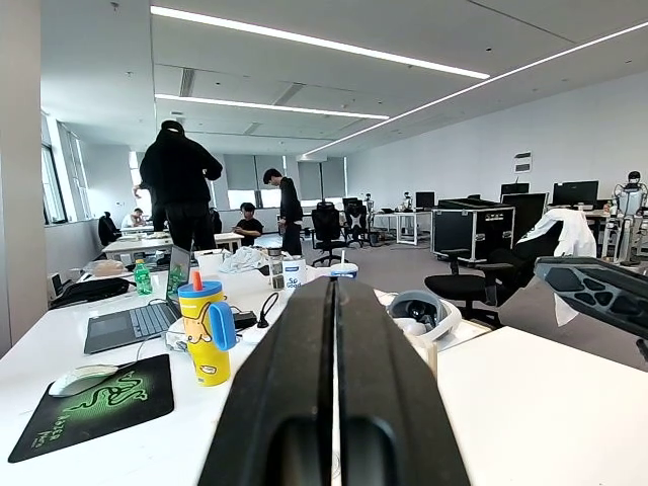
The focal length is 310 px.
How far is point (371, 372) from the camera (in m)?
0.06
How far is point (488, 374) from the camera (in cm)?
62.3
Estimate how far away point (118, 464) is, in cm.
45.7
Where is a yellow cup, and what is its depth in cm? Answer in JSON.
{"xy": [208, 318], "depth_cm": 61.2}
